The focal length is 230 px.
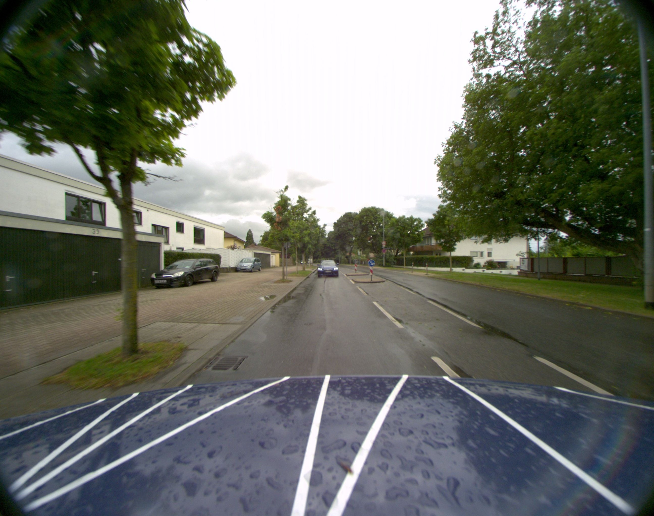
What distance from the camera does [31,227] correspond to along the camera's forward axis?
296 inches

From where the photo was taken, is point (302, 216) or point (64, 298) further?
point (302, 216)

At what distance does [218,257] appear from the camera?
20.2 metres

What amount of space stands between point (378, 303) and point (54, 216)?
18.8 m

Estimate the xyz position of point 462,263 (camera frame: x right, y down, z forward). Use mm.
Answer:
(19381, 394, 33265)

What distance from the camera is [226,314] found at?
22.8 ft

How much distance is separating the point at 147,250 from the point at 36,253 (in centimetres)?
479

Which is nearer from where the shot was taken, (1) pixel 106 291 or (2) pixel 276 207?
(1) pixel 106 291

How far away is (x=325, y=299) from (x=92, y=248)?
992cm

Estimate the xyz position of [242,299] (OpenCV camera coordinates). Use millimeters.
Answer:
(-3483, 1571, 9311)

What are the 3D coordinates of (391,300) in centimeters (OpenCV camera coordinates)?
(249, 159, 906)

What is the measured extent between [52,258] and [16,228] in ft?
4.55

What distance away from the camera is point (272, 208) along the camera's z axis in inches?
637

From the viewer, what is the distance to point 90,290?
9473 mm

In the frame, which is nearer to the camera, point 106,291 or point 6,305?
point 6,305

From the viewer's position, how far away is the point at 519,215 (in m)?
14.3

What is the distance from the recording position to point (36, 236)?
7702mm

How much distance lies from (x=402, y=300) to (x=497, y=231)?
1140 centimetres

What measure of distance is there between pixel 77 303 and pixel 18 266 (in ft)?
6.68

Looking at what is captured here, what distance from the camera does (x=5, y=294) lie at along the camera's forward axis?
697cm

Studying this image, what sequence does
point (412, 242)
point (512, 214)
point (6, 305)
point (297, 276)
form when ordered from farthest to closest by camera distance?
point (412, 242) > point (297, 276) > point (512, 214) > point (6, 305)

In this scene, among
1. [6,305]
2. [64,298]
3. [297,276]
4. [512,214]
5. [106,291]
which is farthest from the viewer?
[297,276]

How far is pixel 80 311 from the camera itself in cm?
677
